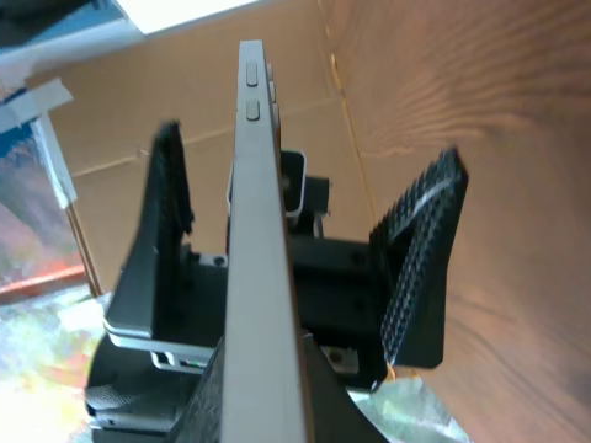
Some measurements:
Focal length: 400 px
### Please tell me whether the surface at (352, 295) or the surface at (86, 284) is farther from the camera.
The surface at (86, 284)

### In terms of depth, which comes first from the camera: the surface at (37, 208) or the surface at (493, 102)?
The surface at (493, 102)

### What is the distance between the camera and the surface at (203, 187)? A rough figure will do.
792 mm

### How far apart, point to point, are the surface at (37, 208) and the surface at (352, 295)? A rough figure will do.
820 mm

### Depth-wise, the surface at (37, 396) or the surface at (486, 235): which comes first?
The surface at (486, 235)

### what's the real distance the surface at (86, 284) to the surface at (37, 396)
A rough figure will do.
290 mm

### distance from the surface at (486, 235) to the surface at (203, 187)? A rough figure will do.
539 mm

